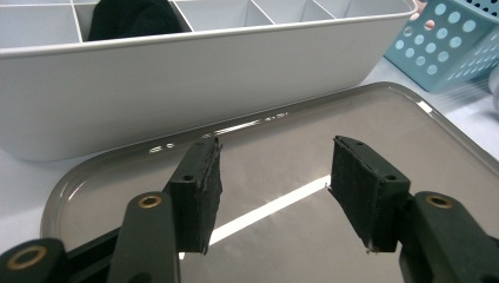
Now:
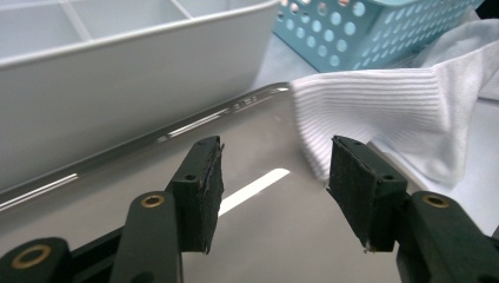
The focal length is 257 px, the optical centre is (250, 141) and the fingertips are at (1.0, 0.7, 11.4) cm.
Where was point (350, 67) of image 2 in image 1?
[445, 77]
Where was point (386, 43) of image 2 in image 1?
[481, 59]
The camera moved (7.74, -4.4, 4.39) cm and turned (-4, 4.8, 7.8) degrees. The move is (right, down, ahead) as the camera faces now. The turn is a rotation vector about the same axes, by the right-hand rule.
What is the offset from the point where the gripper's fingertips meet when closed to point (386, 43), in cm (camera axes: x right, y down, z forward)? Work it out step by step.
In image 1: (481, 59)
Lens distortion: small
Corrected for the turn = (481, 59) rotated by (4, -4.8, -7.8) degrees = (437, 17)
Shift in x = 437 - 386 = 51 px
Pixels from centre = 437 - 250 = 187 px
Depth = (focal length · move right - pixels from centre · move ahead) / shift = (257 · 7.74 - 187 · 4.39) / 51 = (1989.18 - 820.93) / 51 = 1168.25 / 51 = 22.9 cm
Right of the camera ≈ 12.3 cm
Down from the camera ≈ -8.9 cm
From the fingertips = (right, down, depth) - fingertips = (12.3, -8.9, 22.9) - (1.0, 0.7, 11.4) = (11.3, -9.6, 11.5) cm
Between the fingers? no
